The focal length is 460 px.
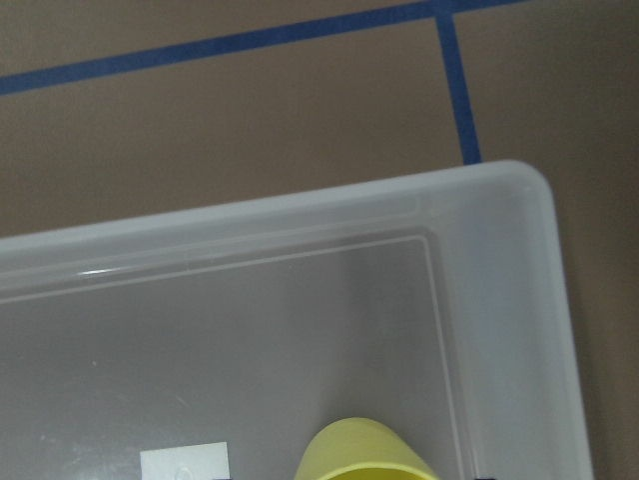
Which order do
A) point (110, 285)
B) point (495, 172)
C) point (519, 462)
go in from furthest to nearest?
1. point (110, 285)
2. point (519, 462)
3. point (495, 172)

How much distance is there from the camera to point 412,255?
249mm

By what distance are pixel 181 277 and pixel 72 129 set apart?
100 millimetres

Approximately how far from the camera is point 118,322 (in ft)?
0.801

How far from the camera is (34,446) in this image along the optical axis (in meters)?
0.240

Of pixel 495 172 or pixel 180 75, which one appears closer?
pixel 495 172

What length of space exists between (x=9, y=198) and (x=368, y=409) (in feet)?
0.729

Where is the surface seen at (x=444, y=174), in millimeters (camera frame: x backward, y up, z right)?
(-149, 22, 40)

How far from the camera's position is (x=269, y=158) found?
25.2cm

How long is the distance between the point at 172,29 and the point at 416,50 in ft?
0.442

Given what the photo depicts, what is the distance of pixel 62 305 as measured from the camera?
9.60 inches

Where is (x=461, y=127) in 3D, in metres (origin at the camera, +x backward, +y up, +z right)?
(-0.255, 0.063, 0.078)

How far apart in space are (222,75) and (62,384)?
0.605 feet

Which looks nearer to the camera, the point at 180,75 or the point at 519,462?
the point at 519,462

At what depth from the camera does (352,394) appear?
24.6cm

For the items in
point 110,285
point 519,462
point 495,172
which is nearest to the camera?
point 495,172

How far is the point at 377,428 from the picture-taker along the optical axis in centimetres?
22.6

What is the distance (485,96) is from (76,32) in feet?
0.745

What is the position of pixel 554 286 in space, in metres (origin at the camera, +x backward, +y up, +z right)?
(-0.149, -0.014, 0.076)

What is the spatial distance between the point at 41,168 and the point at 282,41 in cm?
14.7

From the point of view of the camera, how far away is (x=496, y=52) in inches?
10.14

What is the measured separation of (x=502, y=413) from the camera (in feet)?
0.701
